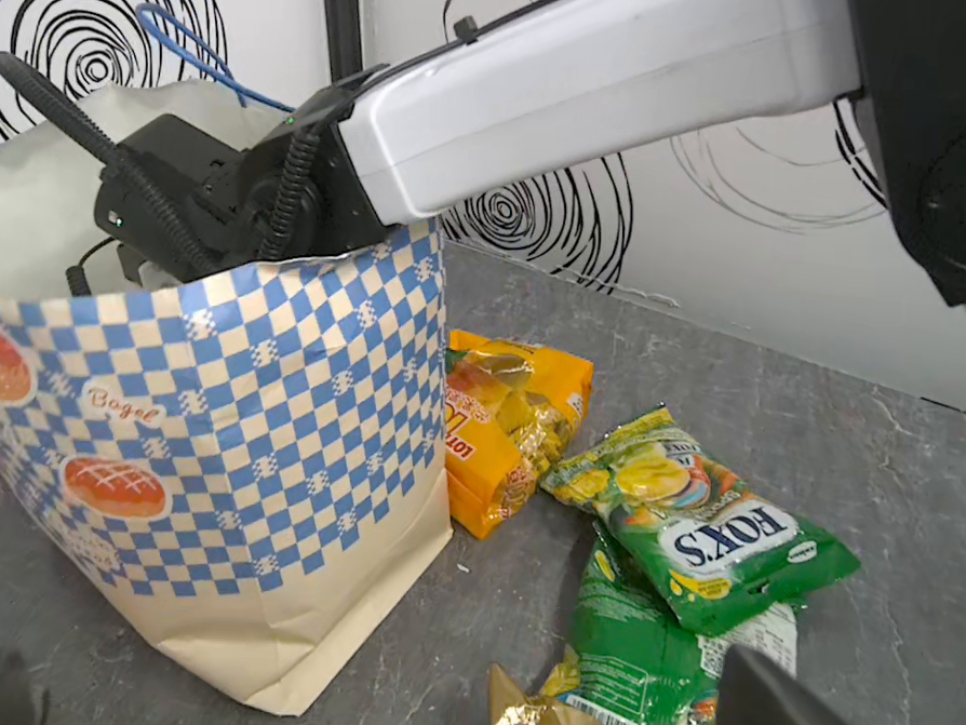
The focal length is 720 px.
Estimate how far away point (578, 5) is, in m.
0.24
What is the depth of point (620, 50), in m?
0.23
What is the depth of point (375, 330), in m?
0.32
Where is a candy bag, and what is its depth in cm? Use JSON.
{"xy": [726, 558], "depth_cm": 42.7}
